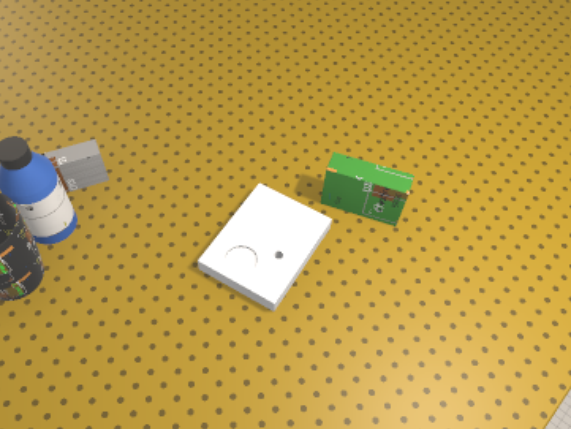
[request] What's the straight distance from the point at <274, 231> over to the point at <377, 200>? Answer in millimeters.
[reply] Approximately 115 millimetres
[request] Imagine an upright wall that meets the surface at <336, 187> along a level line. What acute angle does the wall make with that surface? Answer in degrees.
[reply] Approximately 0 degrees
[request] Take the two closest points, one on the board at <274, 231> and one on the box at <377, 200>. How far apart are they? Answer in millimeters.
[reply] Approximately 24 millimetres
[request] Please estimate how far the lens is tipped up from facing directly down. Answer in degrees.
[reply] Approximately 35 degrees
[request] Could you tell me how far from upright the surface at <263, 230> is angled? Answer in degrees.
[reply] Approximately 90 degrees
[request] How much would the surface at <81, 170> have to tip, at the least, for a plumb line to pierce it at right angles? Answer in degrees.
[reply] Approximately 90 degrees
